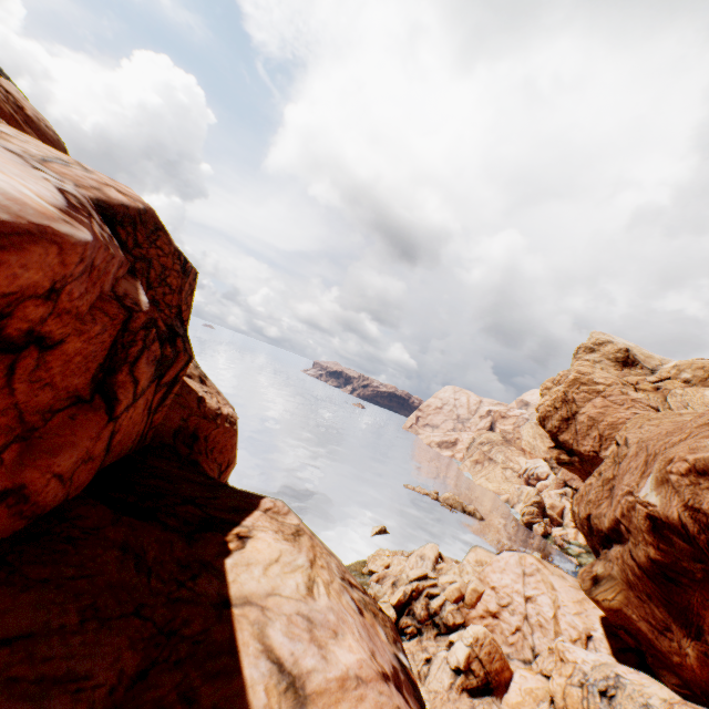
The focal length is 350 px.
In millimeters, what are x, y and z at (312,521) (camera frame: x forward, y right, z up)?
(46062, -5398, -21664)

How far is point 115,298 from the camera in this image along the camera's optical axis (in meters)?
8.81

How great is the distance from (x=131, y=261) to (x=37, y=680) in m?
9.43

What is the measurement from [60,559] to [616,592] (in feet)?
89.0

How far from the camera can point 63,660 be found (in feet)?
16.6

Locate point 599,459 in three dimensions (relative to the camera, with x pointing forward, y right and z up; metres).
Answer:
(49.69, 34.39, -14.67)

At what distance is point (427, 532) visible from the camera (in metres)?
56.4

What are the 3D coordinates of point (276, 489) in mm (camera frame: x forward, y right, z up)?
(51344, -11312, -19495)

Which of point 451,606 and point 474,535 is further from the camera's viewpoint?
point 474,535

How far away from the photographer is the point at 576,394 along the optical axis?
55.2 metres

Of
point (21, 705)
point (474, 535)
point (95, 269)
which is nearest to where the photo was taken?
point (21, 705)

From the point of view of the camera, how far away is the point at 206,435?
18.3 m

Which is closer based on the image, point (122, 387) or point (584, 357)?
point (122, 387)

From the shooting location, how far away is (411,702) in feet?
25.7

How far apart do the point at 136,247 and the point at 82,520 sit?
7.64 meters

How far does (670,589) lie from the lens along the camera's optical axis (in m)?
17.7

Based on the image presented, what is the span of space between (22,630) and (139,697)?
196cm

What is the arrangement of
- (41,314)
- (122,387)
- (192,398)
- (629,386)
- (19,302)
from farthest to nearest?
(629,386)
(192,398)
(122,387)
(41,314)
(19,302)

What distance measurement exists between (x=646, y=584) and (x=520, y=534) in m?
62.7

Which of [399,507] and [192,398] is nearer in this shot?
[192,398]

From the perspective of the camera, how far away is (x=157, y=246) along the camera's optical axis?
11.9 m

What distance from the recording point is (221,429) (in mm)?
18875

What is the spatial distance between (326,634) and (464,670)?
24356 mm
